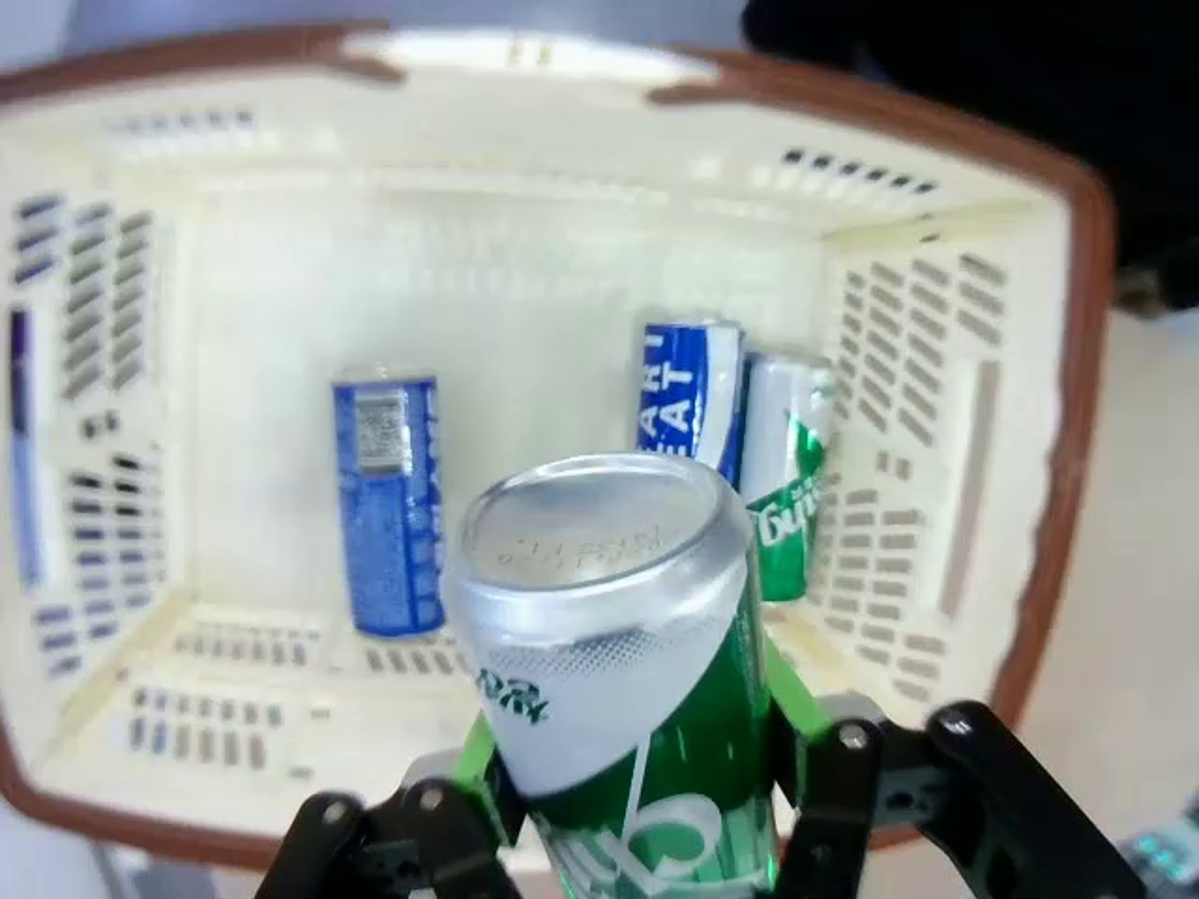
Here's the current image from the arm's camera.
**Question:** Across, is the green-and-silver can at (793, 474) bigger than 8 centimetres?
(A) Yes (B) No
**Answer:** (B)

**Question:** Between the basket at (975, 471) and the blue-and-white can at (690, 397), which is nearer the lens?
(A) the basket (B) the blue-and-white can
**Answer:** (A)

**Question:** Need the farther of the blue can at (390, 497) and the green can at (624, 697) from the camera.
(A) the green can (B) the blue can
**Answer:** (B)

